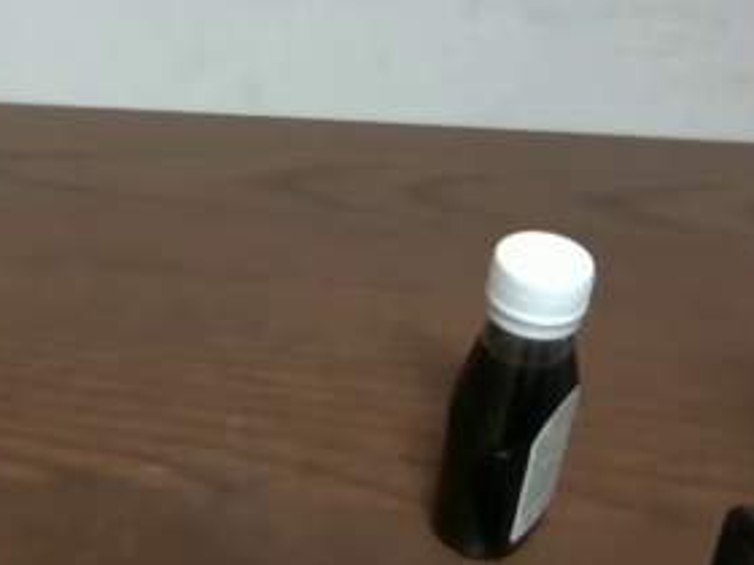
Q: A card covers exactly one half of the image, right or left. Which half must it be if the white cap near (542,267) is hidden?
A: right
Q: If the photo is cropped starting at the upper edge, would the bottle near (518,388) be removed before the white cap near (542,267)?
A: no
